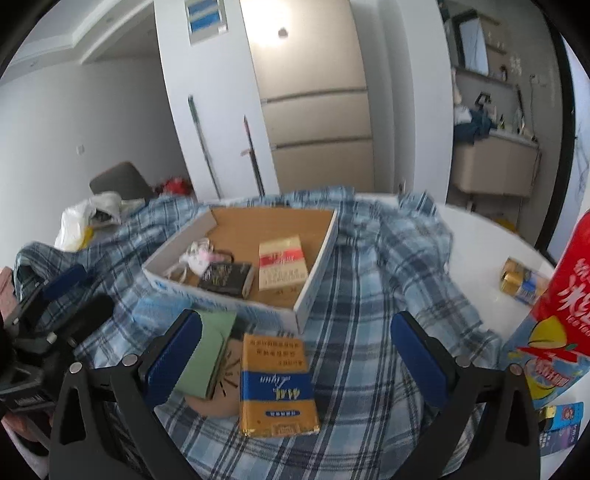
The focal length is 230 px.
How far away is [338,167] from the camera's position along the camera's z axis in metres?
1.098

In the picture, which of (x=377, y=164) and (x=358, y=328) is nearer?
(x=358, y=328)

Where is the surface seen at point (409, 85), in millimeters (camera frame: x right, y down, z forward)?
(612, -854, 864)

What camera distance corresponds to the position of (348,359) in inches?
7.21

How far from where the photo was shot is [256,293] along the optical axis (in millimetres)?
264

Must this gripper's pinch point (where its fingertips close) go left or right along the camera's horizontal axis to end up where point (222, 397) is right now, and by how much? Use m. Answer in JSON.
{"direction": "left", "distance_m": 0.060}

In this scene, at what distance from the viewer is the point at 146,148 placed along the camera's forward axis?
2.494 meters

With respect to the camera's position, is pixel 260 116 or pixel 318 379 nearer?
pixel 318 379

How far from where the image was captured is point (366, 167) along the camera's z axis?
1.067 metres

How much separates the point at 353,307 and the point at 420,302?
77mm

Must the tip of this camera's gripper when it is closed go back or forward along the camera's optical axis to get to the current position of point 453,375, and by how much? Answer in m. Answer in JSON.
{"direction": "back", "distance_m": 0.076}

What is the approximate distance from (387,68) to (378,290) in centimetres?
160.4

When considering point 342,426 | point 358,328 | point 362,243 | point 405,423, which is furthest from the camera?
point 362,243

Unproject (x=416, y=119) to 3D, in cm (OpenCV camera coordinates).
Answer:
(63.4, -65.9, 92.2)

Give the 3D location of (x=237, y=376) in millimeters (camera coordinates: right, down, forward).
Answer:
(-49, 110, 166)

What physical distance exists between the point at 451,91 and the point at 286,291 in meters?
1.306

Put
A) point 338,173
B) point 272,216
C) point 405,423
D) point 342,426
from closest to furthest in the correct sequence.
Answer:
point 405,423 < point 342,426 < point 272,216 < point 338,173

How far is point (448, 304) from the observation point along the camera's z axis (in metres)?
0.172

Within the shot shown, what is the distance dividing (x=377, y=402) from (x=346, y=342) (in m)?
0.068

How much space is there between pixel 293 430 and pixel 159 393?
106mm

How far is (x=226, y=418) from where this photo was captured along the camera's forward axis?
146mm

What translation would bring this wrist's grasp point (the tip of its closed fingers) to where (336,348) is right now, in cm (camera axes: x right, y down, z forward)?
(3.8, 5.8, 6.6)

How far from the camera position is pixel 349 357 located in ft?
0.606

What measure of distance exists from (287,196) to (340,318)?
12.51 inches

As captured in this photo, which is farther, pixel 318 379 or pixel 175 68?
pixel 175 68

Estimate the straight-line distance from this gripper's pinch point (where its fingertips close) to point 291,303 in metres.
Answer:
0.121

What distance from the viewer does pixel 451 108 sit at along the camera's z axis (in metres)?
0.817
